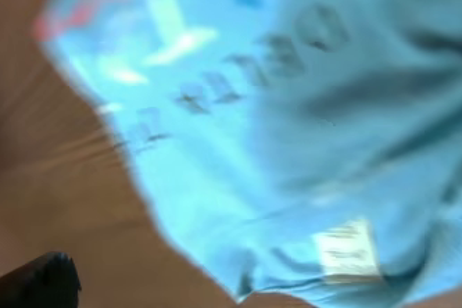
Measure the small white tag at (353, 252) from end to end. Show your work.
Real size: about 2.6 cm
Edge pixels: (320, 260), (373, 248)
Size in pixels = sqrt((373 - 320)^2 + (260 - 248)^2) = 54 px
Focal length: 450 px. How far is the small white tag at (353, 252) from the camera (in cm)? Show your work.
Distance from the camera = focal length * real size / size in pixels = 450 * 2.6 / 54 = 21.7 cm
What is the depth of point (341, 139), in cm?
18.2
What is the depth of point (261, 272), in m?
0.231
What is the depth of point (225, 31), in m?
0.173
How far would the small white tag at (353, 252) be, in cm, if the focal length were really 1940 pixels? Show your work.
Distance from the camera = focal length * real size / size in pixels = 1940 * 2.6 / 54 = 93.4 cm
